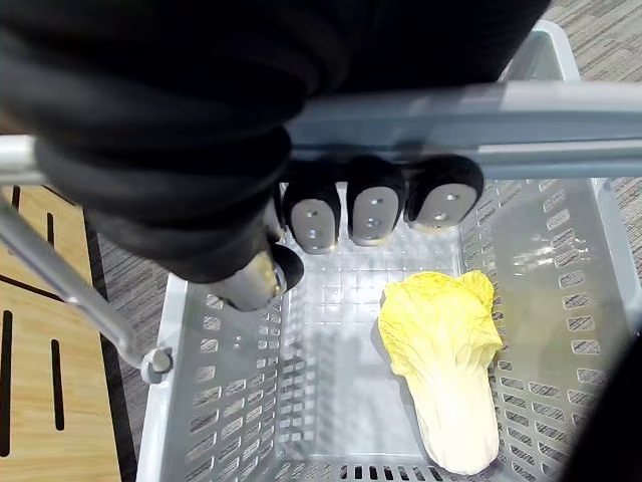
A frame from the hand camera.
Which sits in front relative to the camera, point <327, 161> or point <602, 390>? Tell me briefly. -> Pretty sure it's point <327, 161>.
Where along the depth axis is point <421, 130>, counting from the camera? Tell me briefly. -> Depth: 0.072 m.
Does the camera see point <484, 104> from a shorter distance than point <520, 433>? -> yes
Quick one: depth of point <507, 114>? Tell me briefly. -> Close to 0.067 m.
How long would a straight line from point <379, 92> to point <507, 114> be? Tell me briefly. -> Somewhere around 0.029 m.
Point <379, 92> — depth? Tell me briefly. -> Approximately 0.067 m.
